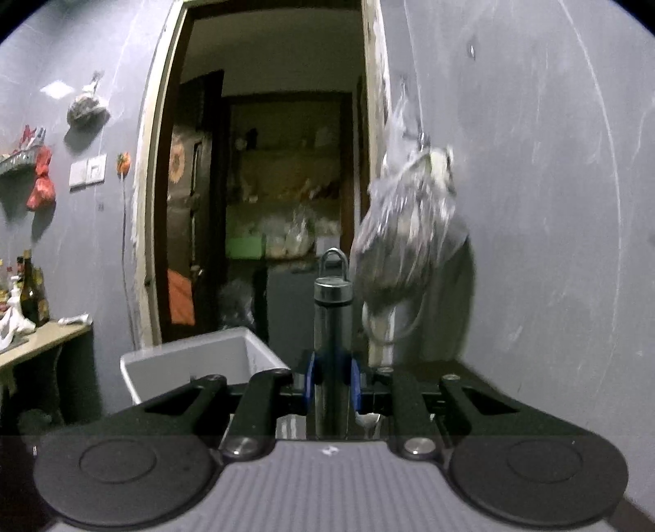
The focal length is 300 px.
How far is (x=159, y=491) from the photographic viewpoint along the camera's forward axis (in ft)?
0.121

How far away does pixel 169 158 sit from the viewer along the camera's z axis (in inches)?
34.11

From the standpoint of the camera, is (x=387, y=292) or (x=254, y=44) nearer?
(x=387, y=292)

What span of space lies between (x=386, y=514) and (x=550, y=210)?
17.31 inches

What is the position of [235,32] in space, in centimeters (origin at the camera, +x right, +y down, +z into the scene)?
(-54.1, -140.7, 120.7)

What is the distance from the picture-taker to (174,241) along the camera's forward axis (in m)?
1.533

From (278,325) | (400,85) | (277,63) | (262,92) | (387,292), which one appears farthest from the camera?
(262,92)

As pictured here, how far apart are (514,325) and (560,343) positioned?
0.112 metres

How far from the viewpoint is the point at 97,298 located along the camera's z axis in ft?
2.530

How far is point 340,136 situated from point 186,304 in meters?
1.490

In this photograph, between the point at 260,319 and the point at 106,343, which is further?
the point at 260,319

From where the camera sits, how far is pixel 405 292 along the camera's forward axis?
554mm

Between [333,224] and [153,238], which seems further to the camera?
[333,224]

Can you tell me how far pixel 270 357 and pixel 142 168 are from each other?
0.840m

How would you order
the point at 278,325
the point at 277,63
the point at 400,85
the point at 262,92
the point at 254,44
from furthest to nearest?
the point at 262,92 → the point at 277,63 → the point at 254,44 → the point at 278,325 → the point at 400,85

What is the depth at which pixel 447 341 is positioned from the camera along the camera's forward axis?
683 millimetres

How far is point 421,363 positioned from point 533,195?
0.399 meters

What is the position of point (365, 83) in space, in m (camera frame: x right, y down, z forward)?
(0.107, -0.644, 0.821)

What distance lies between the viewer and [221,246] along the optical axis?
185.8 centimetres

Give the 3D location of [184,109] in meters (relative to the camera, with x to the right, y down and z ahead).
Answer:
(-0.873, -1.027, 1.426)

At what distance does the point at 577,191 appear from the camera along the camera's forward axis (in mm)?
276

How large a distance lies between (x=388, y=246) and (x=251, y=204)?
1.682 m

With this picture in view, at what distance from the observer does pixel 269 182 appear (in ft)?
6.573
